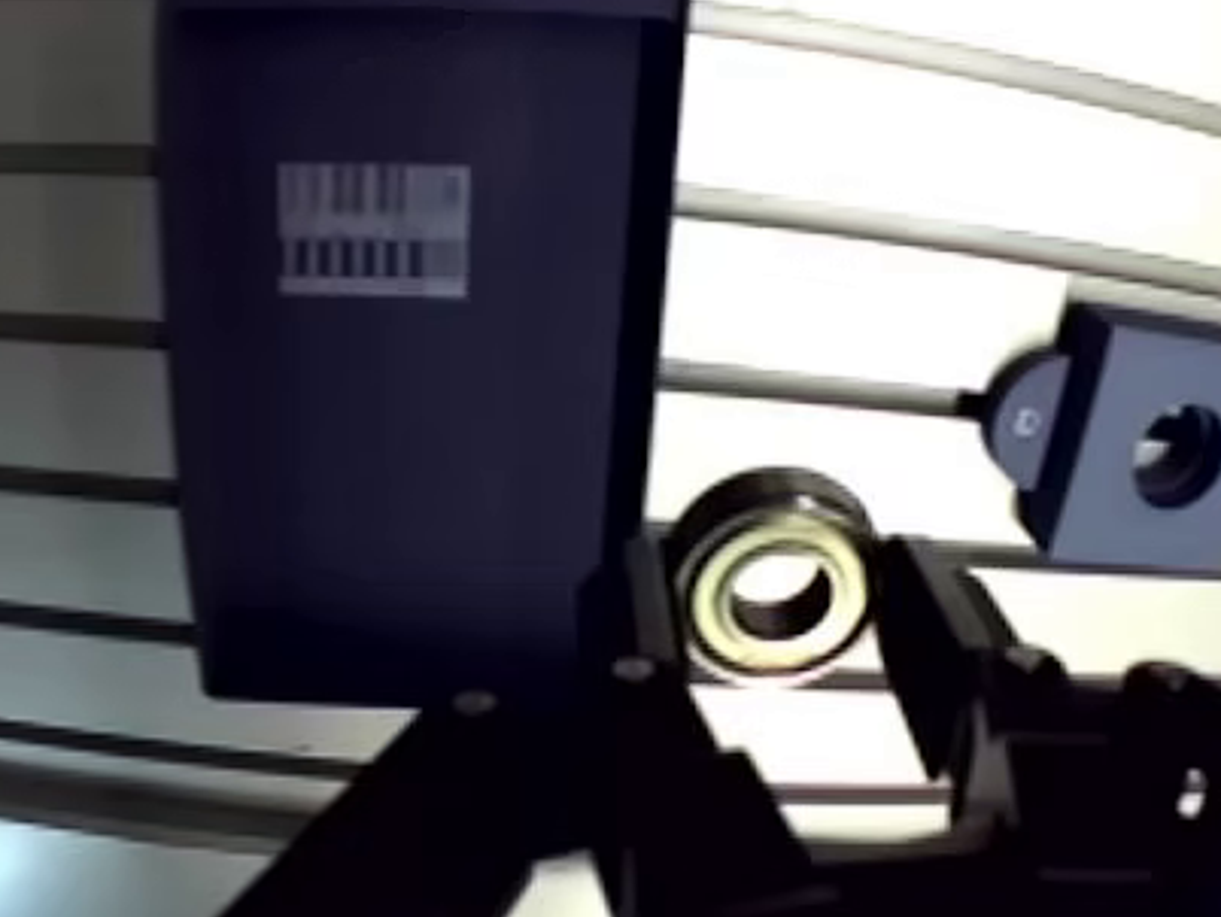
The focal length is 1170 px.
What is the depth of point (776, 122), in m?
0.297
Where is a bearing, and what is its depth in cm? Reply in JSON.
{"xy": [782, 581], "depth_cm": 17.8}
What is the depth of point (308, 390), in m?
0.316
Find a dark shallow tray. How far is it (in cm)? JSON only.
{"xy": [420, 311], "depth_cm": 30.9}
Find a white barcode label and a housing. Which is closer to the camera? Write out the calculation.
White barcode label: pixel (375, 229), depth ≈ 29.8 cm
Housing: pixel (1155, 447), depth ≈ 34.3 cm
Comparison: 29.8 < 34.3
Closer: white barcode label
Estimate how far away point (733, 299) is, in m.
0.318
